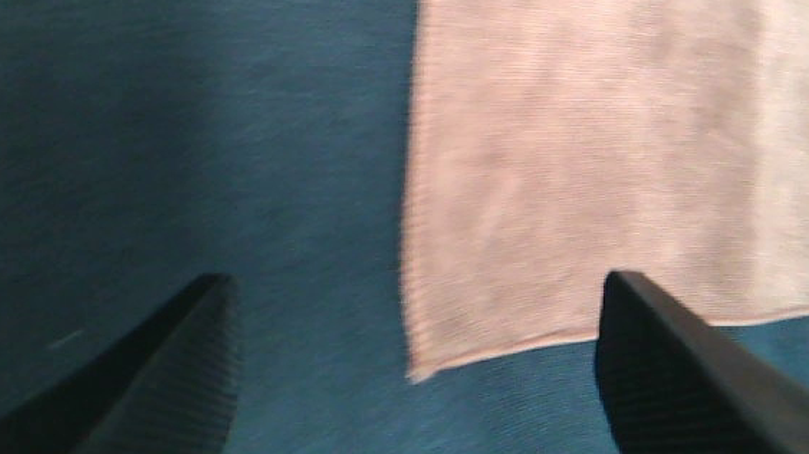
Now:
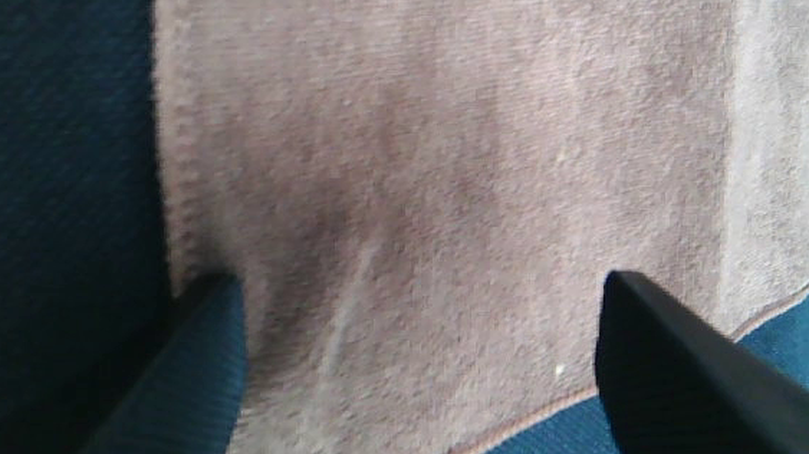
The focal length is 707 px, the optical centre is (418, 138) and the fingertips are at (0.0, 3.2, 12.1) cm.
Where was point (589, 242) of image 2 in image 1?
[654, 219]
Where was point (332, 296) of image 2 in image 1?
[493, 200]
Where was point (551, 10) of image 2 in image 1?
[627, 61]
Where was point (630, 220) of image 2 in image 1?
[684, 210]
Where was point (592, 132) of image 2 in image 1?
[657, 144]
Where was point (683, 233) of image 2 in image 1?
[724, 227]
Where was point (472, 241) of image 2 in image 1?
[574, 196]
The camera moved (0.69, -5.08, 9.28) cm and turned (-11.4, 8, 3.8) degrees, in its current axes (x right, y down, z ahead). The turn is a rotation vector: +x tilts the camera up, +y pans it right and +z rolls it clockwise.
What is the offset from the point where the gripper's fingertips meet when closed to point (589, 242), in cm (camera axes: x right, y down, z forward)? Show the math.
In image 1: (654, 219)
Lens distortion: small
Without the rotation = (654, 219) rotated by (11.4, -8, -3.8) degrees = (548, 65)
Shift in y = 65 - 242 = -177 px
Pixels from centre = 65 - 138 = -73 px
Depth = (focal length × move down - pixels from centre × move ahead) / shift = (707 × (-5.08) - (-73) × 9.28) / (-177) = (-3591.56 - (-677.44)) / (-177) = -2914.12 / (-177) = 16.5 cm
Right of the camera = (x - centre x) × depth / focal length = (589 - 418) × 16.5 / 707 = 4.0 cm
Down from the camera = (y - centre y) × depth / focal length = (242 - 138) × 16.5 / 707 = 2.4 cm
From the fingertips = (right, down, depth) - fingertips = (4.0, 2.4, 16.5) - (0.0, 3.2, 12.1) = (4.0, -0.8, 4.4) cm
Between the fingers? no
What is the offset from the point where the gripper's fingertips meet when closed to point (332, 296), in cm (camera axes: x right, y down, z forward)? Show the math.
In image 1: (493, 200)
Lens distortion: small
Without the rotation = (493, 200) rotated by (11.4, -8, -3.8) degrees = (393, 57)
Shift in y = 57 - 296 = -239 px
Pixels from centre = 57 - 138 = -81 px
Depth = (focal length × move down - pixels from centre × move ahead) / shift = (707 × (-5.08) - (-81) × 9.28) / (-239) = (-3591.56 - (-751.68)) / (-239) = -2839.88 / (-239) = 11.9 cm
Right of the camera = (x - centre x) × depth / focal length = (332 - 418) × 11.9 / 707 = -1.4 cm
Down from the camera = (y - centre y) × depth / focal length = (296 - 138) × 11.9 / 707 = 2.7 cm
From the fingertips = (right, down, depth) - fingertips = (-1.4, 2.7, 11.9) - (0.0, 3.2, 12.1) = (-1.4, -0.5, -0.2) cm
Between the fingers? yes
